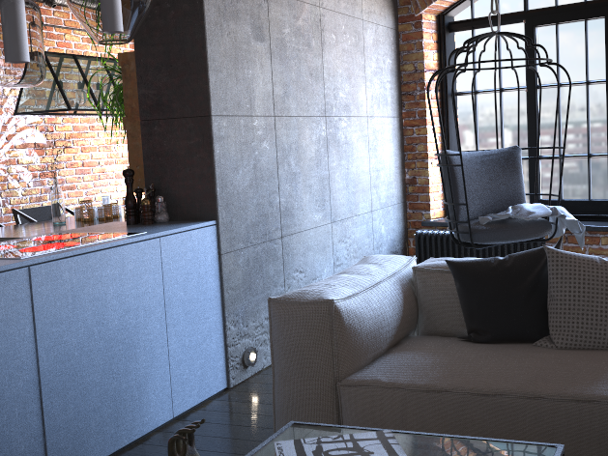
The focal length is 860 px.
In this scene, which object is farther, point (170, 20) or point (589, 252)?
point (589, 252)

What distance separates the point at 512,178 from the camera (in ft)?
16.0

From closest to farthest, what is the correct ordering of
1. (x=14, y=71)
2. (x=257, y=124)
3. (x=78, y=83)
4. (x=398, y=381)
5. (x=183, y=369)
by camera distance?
(x=398, y=381) < (x=14, y=71) < (x=183, y=369) < (x=257, y=124) < (x=78, y=83)

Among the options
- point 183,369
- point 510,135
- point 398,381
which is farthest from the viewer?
point 510,135

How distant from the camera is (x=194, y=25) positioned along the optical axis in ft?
13.4

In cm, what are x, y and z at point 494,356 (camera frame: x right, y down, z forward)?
(68, 46, 303)

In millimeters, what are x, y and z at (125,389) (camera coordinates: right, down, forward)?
(-721, 654, 3481)

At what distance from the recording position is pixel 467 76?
43.4 metres

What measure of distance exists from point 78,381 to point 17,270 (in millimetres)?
526

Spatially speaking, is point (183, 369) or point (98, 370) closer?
point (98, 370)

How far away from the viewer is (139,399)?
357 centimetres

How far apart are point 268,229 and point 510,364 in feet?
6.48

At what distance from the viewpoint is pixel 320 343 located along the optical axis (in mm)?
2990

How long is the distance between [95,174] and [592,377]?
20.1 feet

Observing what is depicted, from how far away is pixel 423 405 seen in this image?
9.37ft

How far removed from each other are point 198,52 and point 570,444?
2.47m

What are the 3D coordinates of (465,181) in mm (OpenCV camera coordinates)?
(906, -263, 4787)

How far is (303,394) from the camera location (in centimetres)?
303

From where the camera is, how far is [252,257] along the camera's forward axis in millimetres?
4462

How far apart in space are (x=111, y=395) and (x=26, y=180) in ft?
14.0

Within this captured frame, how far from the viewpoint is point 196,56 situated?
161 inches

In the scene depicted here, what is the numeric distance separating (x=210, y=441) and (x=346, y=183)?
8.30ft

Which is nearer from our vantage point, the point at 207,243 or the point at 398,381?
the point at 398,381
